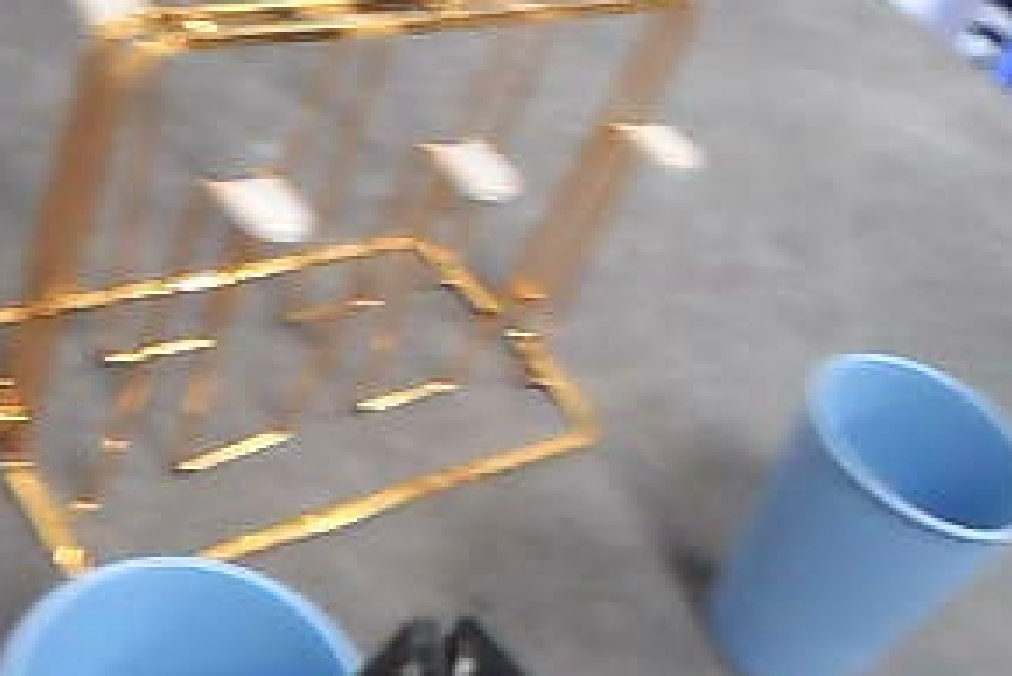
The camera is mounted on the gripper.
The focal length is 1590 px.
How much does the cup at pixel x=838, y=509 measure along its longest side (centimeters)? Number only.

12.6

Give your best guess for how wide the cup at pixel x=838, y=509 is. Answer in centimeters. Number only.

6.9

